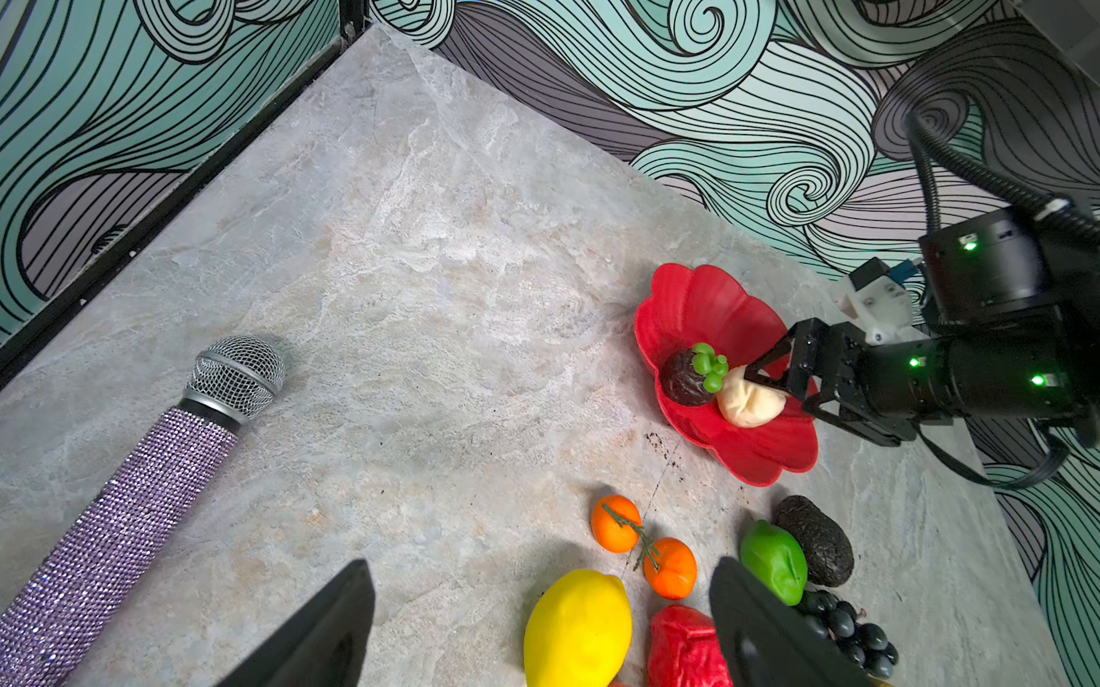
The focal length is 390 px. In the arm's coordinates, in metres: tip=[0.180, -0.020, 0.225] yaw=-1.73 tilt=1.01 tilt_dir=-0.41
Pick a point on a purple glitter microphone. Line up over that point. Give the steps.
Purple glitter microphone: pixel (143, 499)
Going straight down, the gripper lands at: (423, 579)
Offset right in the picture ≈ -0.158 m
Offset up in the picture ≈ 0.037 m
Picture right, in the arm's axes = (cos(yaw), sin(yaw)) = (cos(-1.73), sin(-1.73)) = (-0.159, -0.987)
Picture up, in the arm's axes = (-sin(yaw), cos(yaw)) = (0.987, -0.159)
Move = offset right × picture right + offset up × picture up = -0.158 × (-0.159, -0.987) + 0.037 × (0.987, -0.159) = (0.062, 0.150) m
Target = tip + move = (0.180, -0.020) + (0.062, 0.150) = (0.242, 0.130) m
Distance to move = √(0.062² + 0.150²) = 0.162 m
Lined up to begin with (within 0.02 m)? 0.162 ≥ 0.02, so no
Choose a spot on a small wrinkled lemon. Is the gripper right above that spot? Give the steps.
Small wrinkled lemon: pixel (578, 626)
Going straight down, the gripper lands at: (423, 579)
Offset right in the picture ≈ 0.094 m
Offset up in the picture ≈ -0.025 m
Picture right, in the arm's axes = (cos(yaw), sin(yaw)) = (cos(-1.73), sin(-1.73)) = (-0.159, -0.987)
Picture up, in the arm's axes = (-sin(yaw), cos(yaw)) = (0.987, -0.159)
Move = offset right × picture right + offset up × picture up = 0.094 × (-0.159, -0.987) + (-0.025) × (0.987, -0.159) = (-0.040, -0.089) m
Target = tip + move = (0.180, -0.020) + (-0.040, -0.089) = (0.140, -0.109) m
Distance to move = √((-0.040)² + (-0.089)²) = 0.098 m
Lined up (within 0.02 m)? 0.098 ≥ 0.02, so no
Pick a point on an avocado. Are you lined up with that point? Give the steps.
Avocado: pixel (815, 530)
Going straight down, the gripper lands at: (423, 579)
Offset right in the picture ≈ 0.361 m
Offset up in the picture ≈ 0.035 m
Picture right, in the arm's axes = (cos(yaw), sin(yaw)) = (cos(-1.73), sin(-1.73)) = (-0.159, -0.987)
Picture up, in the arm's axes = (-sin(yaw), cos(yaw)) = (0.987, -0.159)
Move = offset right × picture right + offset up × picture up = 0.361 × (-0.159, -0.987) + 0.035 × (0.987, -0.159) = (-0.023, -0.362) m
Target = tip + move = (0.180, -0.020) + (-0.023, -0.362) = (0.157, -0.382) m
Distance to move = √((-0.023)² + (-0.362)²) = 0.363 m
Lined up (within 0.02 m)? 0.363 ≥ 0.02, so no
